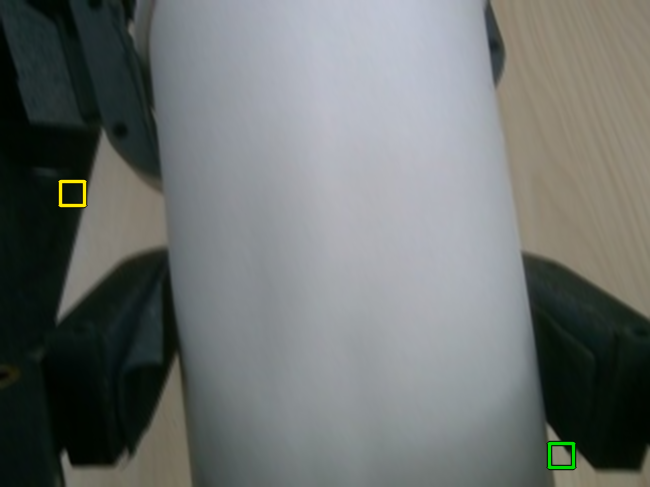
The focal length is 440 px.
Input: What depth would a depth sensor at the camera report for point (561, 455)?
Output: About 203 mm.
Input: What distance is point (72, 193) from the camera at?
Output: About 346 mm.
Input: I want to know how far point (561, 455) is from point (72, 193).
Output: About 368 mm.
